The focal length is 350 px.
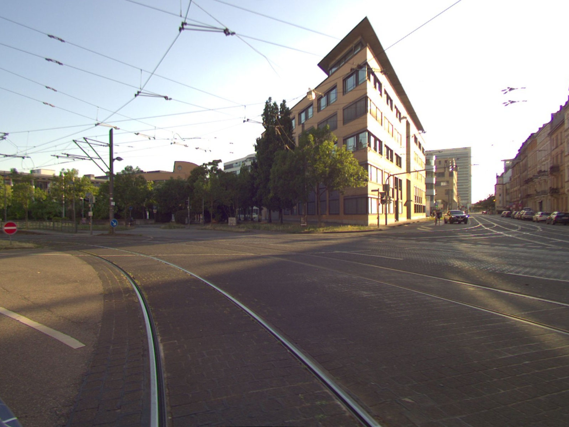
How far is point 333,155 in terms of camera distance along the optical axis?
33056mm

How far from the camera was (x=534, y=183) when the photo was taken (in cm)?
8141

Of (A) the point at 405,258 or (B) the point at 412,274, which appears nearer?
(B) the point at 412,274

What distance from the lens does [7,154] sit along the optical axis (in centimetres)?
2376

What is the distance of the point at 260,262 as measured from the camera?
10227mm

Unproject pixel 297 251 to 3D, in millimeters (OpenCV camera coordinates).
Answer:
(449, 1352, 13082)

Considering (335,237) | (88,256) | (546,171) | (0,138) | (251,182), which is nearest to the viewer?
(88,256)

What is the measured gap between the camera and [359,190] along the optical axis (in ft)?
130

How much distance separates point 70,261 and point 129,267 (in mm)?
2809

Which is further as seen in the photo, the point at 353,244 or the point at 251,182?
the point at 251,182

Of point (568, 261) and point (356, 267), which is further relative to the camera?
point (568, 261)

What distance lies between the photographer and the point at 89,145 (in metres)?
25.7

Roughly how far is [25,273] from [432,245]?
13929mm

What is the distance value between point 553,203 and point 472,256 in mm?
65822

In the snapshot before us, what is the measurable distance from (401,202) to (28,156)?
5066 centimetres

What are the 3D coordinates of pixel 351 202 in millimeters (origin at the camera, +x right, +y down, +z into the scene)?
(7712, -1266, 41845)

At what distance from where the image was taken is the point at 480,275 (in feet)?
26.6

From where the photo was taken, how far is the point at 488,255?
11458 mm

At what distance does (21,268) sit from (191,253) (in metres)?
5.14

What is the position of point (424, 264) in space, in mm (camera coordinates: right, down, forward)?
(3744, 1324, 9791)

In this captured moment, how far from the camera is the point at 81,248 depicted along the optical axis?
15.2 metres

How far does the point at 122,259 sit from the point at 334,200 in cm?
3648

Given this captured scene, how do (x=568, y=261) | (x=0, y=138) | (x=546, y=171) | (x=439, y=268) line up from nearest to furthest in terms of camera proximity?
(x=439, y=268), (x=568, y=261), (x=0, y=138), (x=546, y=171)
